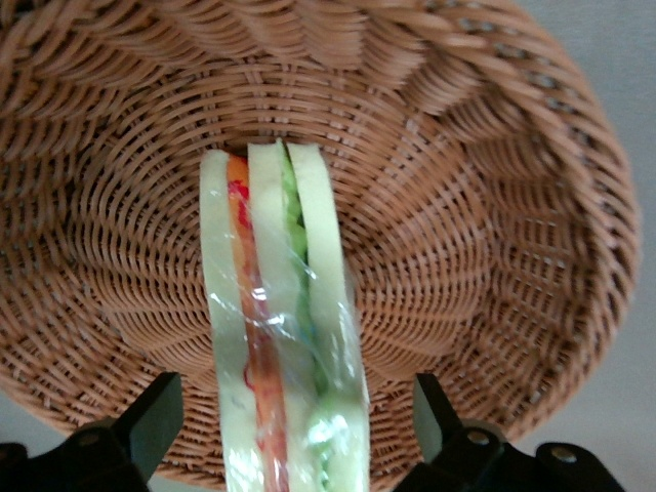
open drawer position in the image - not in frame
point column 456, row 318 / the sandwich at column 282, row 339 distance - 11.8 cm
